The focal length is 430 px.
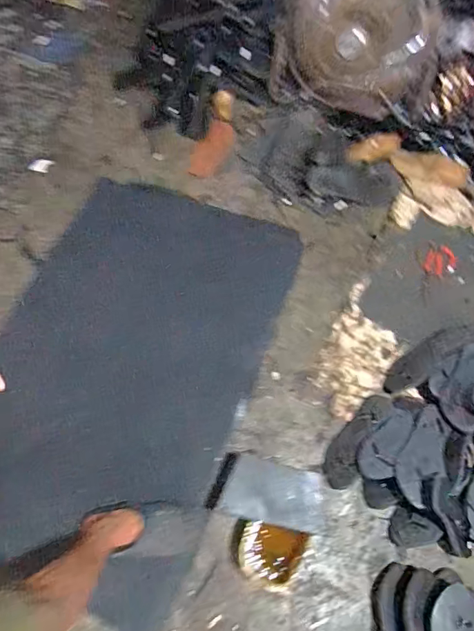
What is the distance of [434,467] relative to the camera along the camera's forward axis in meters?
0.901

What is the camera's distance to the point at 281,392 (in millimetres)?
1070

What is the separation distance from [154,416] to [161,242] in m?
0.537

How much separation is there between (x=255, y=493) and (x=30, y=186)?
1160 mm

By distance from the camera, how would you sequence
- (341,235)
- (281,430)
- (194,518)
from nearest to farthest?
(194,518)
(281,430)
(341,235)

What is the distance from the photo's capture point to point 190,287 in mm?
1282

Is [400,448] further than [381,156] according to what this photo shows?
No

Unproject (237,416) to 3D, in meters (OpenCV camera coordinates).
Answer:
(-0.001, 0.249, 1.052)

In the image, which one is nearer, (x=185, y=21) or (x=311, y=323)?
(x=311, y=323)

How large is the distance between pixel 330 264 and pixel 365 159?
38.6 centimetres

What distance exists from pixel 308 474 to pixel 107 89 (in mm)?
1497

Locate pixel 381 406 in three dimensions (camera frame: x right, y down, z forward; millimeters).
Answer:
(337, 215, 1034)

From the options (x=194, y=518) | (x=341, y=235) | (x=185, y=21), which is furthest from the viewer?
(x=185, y=21)

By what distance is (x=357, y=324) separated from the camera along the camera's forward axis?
44.87 inches

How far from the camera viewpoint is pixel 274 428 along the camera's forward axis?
40.65 inches

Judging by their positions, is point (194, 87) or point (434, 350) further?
point (194, 87)

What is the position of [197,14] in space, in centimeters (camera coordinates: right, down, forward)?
(-13.2, -99.7, 142.4)

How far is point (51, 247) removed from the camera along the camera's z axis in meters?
1.308

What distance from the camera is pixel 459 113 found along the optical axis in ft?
4.733

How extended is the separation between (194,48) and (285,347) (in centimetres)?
107.4

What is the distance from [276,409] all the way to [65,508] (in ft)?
1.832

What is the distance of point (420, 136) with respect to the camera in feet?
4.504

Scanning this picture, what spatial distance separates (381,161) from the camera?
1.371 metres
